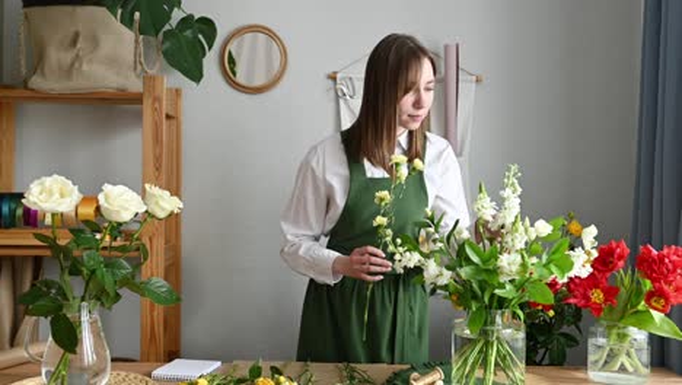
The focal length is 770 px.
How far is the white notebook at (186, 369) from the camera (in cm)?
171.5
